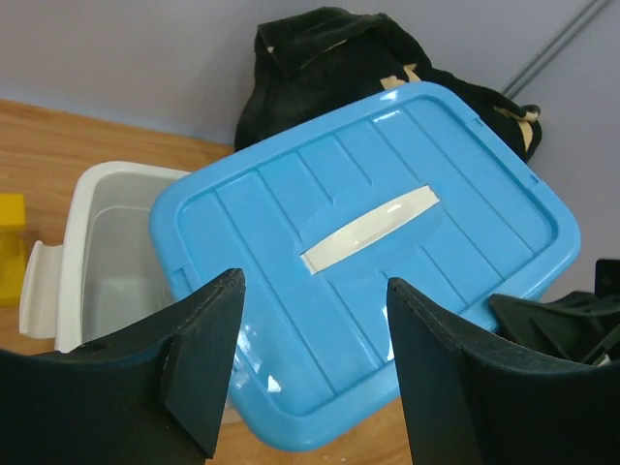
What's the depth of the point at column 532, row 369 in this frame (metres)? Around 0.063 m.
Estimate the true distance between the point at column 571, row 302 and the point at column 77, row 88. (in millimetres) The distance is about 701 mm.
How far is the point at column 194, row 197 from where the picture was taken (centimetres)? Around 31.2 cm.
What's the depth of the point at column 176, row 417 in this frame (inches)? Close to 3.2 in.
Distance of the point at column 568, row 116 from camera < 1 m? Yes.
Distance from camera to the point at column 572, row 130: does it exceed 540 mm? Yes.
